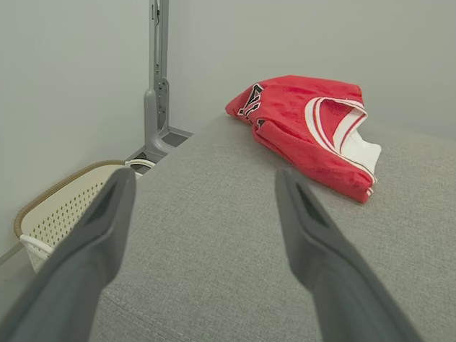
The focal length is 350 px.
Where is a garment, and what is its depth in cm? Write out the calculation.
Position in the image: (302, 111)
Endpoints: (262, 81), (376, 162)
Apparent size = √((376 − 262)² + (162 − 81)²) = 140 px
True size ≈ 18.0 cm
Depth = focal length × true size ÷ apparent size = 350 × 18.0 ÷ 140 = 45.0 cm
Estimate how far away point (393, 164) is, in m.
0.44
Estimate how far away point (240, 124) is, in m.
0.55
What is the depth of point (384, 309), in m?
0.06
